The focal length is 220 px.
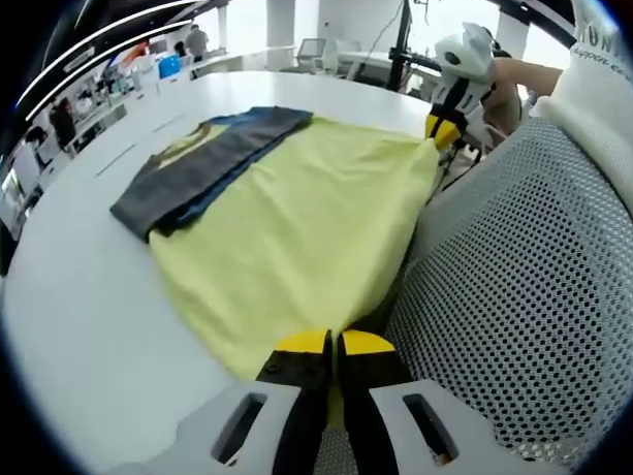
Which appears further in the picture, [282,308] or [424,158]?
[424,158]

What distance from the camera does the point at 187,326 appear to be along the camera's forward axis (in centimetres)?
13.2

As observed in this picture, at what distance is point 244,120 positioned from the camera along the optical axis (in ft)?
1.143

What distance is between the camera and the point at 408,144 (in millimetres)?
276

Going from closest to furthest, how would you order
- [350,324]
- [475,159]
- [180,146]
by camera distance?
[350,324] < [180,146] < [475,159]

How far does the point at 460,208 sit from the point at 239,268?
0.180 meters

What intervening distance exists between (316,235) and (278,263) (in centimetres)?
4.3

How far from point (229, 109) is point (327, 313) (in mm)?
479

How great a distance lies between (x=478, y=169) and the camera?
0.432 feet

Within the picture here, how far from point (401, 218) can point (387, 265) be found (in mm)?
51

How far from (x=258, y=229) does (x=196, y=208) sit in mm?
87

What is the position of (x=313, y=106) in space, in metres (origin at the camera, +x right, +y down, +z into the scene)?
(-0.011, -0.270, 0.398)

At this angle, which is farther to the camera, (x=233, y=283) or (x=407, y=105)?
(x=407, y=105)

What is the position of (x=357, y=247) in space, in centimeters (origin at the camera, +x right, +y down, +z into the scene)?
(3.2, 0.8, 16.7)

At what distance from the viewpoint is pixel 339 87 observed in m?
0.515

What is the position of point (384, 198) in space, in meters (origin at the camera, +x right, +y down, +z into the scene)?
(0.067, -0.039, 0.208)

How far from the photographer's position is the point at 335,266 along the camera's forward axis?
165 millimetres

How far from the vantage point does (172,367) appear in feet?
0.396

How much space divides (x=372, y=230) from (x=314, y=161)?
5.21 inches

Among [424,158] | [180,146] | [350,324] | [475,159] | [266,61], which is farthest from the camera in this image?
[266,61]

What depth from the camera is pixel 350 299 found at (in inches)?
4.96

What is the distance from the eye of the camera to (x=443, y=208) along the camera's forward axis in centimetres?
16.7

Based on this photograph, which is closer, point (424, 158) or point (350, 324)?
point (350, 324)
